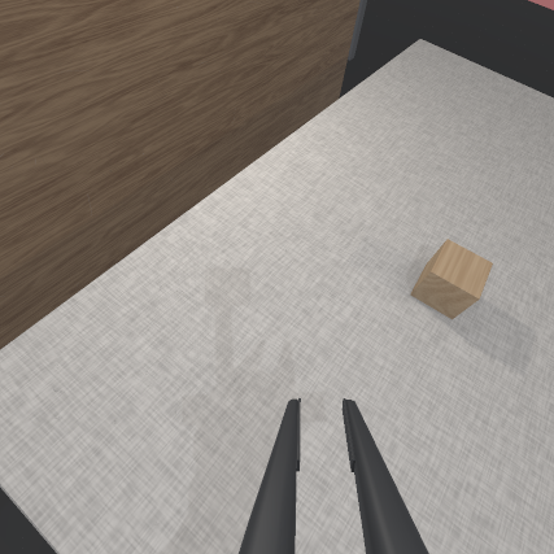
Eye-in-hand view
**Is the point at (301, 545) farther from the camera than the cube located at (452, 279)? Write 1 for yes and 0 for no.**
0

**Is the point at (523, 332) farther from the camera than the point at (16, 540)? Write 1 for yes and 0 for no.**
0

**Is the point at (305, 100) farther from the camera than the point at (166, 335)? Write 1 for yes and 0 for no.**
1

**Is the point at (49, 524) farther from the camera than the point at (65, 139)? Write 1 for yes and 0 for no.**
0

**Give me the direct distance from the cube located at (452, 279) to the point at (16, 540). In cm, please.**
About 115.9 cm.

